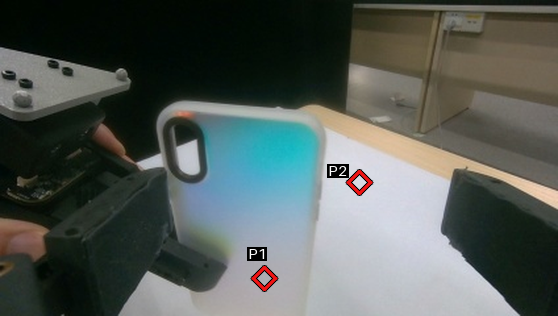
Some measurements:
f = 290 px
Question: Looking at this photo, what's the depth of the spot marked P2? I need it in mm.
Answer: approx. 382 mm

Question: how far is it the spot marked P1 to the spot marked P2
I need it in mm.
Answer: approx. 254 mm

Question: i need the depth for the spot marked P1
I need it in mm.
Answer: approx. 159 mm

